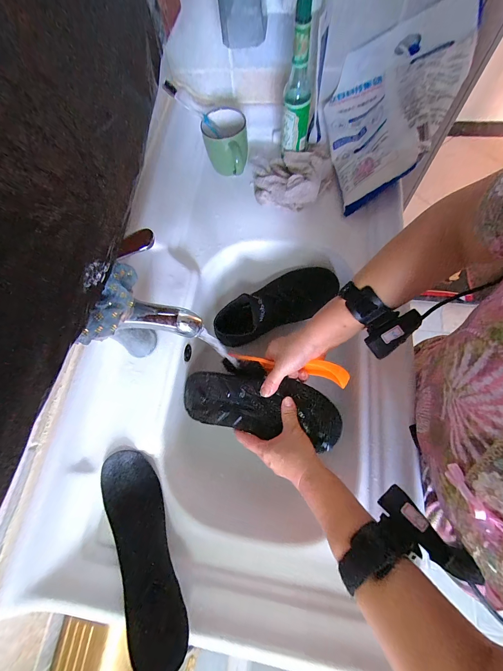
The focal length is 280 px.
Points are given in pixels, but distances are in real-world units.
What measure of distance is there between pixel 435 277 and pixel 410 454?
239 millimetres

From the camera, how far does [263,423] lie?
15.96 inches

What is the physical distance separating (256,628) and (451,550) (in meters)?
0.225

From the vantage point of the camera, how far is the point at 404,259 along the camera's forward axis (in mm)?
316

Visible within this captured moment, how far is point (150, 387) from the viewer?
0.438 m

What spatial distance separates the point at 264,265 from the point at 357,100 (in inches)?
14.01

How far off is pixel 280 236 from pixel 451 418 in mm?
424

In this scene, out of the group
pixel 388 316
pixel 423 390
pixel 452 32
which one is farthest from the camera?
pixel 452 32

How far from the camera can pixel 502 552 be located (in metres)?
0.161

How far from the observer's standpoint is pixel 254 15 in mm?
389

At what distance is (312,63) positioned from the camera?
46.8 centimetres

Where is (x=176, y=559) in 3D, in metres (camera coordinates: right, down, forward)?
(-0.094, 0.281, 0.346)

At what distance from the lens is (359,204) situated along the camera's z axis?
0.512m

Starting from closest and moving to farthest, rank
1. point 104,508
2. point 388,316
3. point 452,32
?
point 388,316 → point 104,508 → point 452,32

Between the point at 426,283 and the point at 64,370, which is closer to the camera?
the point at 426,283

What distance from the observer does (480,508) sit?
6.57 inches

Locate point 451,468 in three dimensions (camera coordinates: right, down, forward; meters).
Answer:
(0.145, 0.096, 0.200)

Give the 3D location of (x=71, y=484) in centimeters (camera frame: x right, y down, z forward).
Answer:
(-23.7, 19.5, 36.2)

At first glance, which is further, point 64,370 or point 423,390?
point 64,370

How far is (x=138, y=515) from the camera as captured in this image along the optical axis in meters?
0.373

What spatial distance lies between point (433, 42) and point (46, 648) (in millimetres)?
1211

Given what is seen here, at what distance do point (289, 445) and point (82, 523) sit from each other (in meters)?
0.287

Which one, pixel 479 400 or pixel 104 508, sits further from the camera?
pixel 104 508
